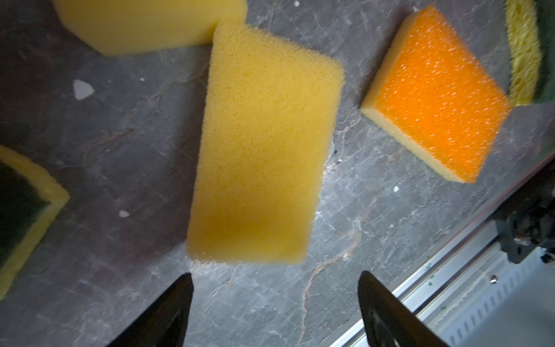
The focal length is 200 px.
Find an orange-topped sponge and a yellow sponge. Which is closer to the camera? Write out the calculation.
Orange-topped sponge: pixel (434, 100), depth ≈ 13.5 cm
Yellow sponge: pixel (276, 84), depth ≈ 9.7 cm
Comparison: 9.7 < 13.5
Closer: yellow sponge
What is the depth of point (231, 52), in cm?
9.0
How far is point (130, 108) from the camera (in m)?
0.104
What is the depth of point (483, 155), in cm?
15.8
